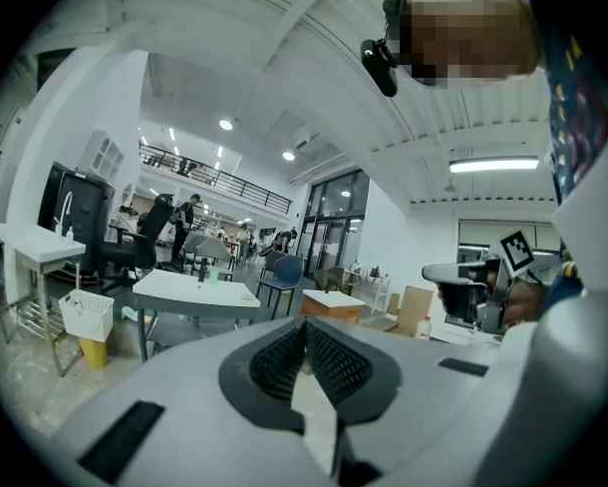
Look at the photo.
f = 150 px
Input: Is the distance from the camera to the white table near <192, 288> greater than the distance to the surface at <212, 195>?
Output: no
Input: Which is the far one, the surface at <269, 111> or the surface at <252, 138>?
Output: the surface at <252, 138>
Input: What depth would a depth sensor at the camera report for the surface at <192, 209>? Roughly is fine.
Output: approx. 2.9 metres
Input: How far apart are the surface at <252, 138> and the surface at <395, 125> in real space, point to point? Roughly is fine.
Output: approx. 6.5 metres
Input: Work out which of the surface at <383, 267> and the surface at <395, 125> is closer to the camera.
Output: the surface at <395, 125>
